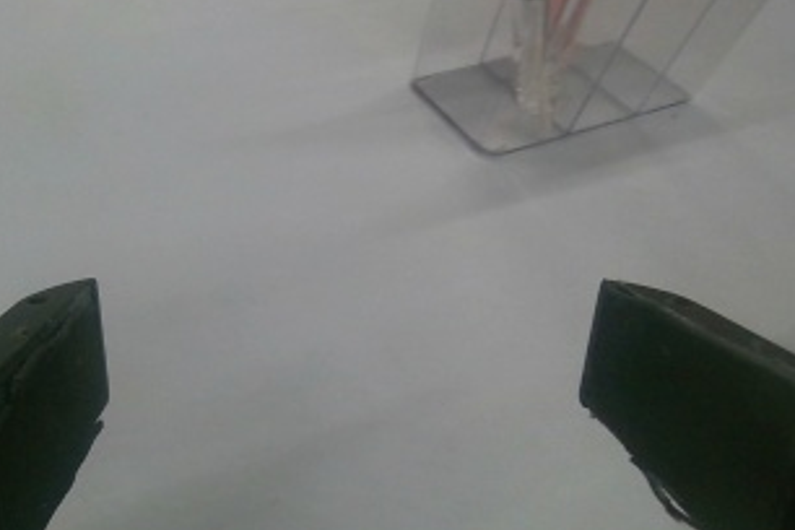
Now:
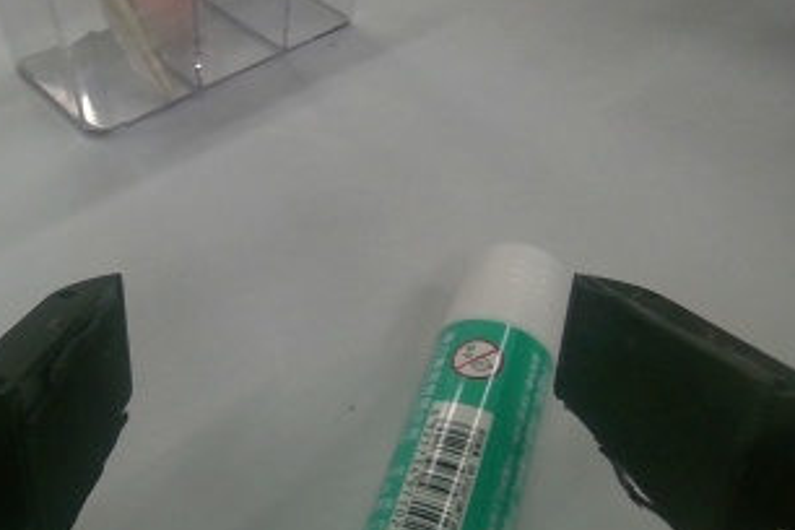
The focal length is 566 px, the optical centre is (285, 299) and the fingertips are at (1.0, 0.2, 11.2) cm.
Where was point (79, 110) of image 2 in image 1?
[469, 130]
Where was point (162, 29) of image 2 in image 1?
[559, 75]
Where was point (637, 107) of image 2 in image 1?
out of view
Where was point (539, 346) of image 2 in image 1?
out of view
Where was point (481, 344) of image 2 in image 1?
out of view
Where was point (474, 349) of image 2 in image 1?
out of view
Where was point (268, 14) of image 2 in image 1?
[624, 82]
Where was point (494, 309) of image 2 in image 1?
out of view
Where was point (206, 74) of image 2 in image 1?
[575, 121]
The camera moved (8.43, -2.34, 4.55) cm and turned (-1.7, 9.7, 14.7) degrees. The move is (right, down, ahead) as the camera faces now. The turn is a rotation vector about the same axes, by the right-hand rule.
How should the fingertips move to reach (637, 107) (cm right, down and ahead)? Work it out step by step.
Same point in image 1: out of view, so can't triangulate
Estimated depth ≈ 21.6 cm
Right of the camera ≈ 13.6 cm
Down from the camera ≈ -7.4 cm
Offset = (right, down, depth) − fingertips = (13.6, -7.4, 21.6) − (1.0, 0.2, 11.2) = (12.6, -7.6, 10.4) cm
If I closed now, would that point be between the fingertips? no
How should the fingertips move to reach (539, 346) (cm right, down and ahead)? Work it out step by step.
Same point in image 1: out of view, so can't triangulate
Estimated depth ≈ 12.2 cm
Right of the camera = (x − centre x) × depth / focal length = (539 − 285) × 12.2 / 566 = 5.5 cm
Down from the camera = (y − centre y) × depth / focal length = (346 − 299) × 12.2 / 566 = 1.0 cm
Offset = (right, down, depth) − fingertips = (5.5, 1.0, 12.2) − (1.0, 0.2, 11.2) = (4.5, 0.8, 1.0) cm
If I closed now, would that point be between the fingertips? maybe
